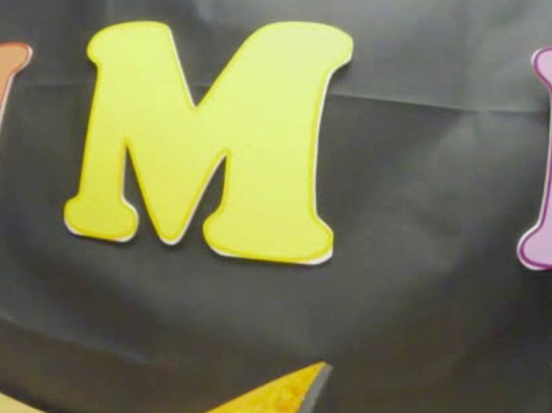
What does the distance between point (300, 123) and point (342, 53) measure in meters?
0.113

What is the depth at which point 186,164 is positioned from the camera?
0.535m

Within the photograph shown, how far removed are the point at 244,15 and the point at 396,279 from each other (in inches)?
16.91

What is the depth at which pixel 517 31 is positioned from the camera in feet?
1.525

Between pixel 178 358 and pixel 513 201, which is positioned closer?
pixel 513 201

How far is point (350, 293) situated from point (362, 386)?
158 mm

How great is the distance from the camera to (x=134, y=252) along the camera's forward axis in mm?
566

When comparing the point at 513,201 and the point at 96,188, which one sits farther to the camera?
the point at 96,188

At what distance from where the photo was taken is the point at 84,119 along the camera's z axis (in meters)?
0.562

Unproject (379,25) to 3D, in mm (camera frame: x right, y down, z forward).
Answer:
(116, -264, 501)

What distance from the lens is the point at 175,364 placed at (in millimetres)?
592

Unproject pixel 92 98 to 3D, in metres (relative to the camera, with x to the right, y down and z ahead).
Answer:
(-0.269, -0.159, 0.555)

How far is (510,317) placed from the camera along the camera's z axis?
484mm

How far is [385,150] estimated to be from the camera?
0.500m

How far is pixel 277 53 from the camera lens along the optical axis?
51.4 centimetres

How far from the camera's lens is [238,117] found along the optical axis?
20.55 inches

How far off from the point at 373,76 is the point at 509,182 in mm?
225

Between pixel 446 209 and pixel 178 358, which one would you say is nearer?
pixel 446 209

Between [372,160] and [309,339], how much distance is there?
0.268m

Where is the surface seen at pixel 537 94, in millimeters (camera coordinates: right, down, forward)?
(318, -164, 452)

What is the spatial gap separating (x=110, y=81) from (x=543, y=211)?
0.603m
